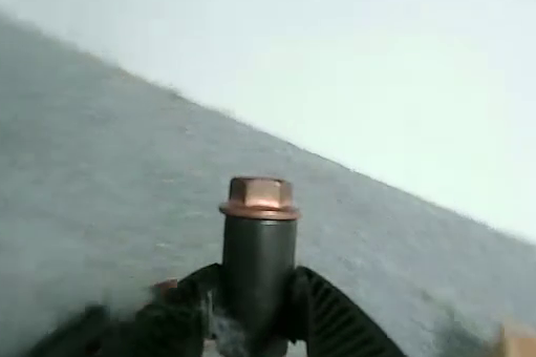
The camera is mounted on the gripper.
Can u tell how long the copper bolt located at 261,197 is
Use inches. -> 0.6 in.
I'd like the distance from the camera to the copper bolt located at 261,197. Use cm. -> 11.9 cm.
